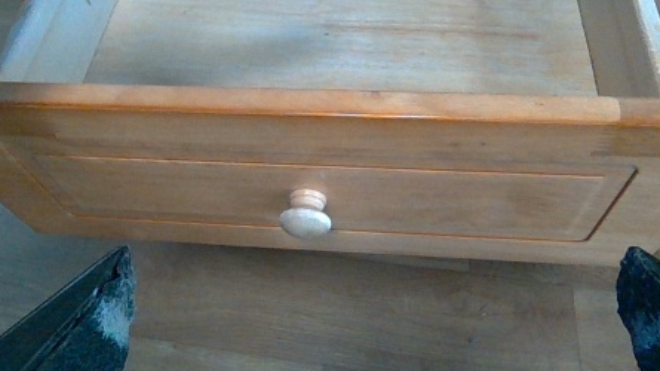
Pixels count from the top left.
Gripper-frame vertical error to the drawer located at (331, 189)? Down: 0.098 metres.
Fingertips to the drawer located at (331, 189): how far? 0.184 metres.
